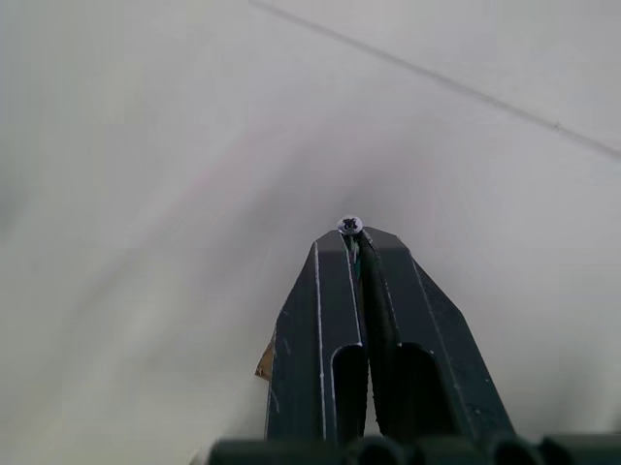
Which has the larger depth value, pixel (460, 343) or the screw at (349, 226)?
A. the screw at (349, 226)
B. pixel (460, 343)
A
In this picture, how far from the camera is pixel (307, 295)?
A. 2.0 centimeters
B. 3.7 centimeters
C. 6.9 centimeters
C
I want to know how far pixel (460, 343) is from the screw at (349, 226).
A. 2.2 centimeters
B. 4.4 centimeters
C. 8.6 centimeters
B
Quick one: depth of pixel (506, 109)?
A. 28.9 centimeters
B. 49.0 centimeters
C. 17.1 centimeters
C
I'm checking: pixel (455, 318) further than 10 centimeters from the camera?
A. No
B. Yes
A
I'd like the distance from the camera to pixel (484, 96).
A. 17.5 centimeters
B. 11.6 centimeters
A
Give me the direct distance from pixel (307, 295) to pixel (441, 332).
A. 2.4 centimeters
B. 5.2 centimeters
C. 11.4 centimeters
A
